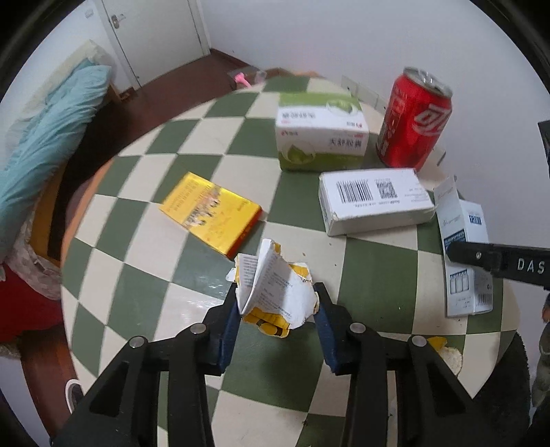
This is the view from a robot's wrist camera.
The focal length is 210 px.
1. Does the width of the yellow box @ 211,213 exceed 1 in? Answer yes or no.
Yes.
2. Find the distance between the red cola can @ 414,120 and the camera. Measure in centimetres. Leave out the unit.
14.6
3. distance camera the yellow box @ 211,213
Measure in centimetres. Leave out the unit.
20.3
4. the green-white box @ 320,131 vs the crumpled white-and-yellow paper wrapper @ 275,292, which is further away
green-white box
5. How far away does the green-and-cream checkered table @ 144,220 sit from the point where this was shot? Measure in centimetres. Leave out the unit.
22.6
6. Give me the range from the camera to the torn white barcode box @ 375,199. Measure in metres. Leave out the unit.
0.171
